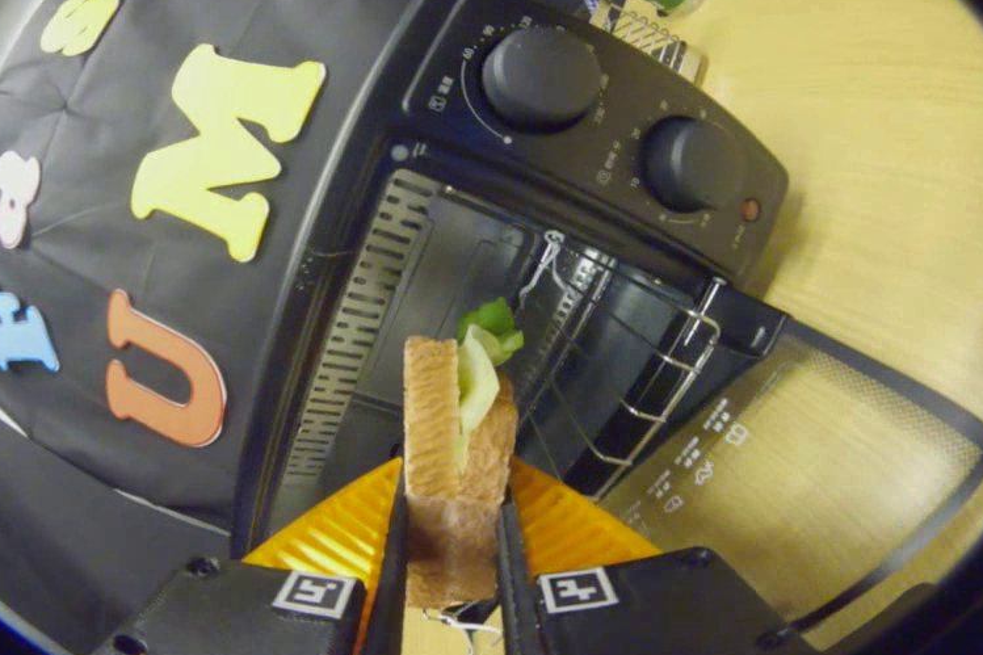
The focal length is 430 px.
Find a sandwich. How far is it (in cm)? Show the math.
Location: (461, 412)
Endpoints: (404, 453), (511, 453)
Apparent span = 511 - 404 = 107 px
True span ≈ 2.8 cm
Depth = focal length · true span / apparent span = 430 · 2.8 / 107 = 11.3 cm
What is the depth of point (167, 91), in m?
0.538
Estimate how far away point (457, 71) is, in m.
0.101
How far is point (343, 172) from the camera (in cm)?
11.0
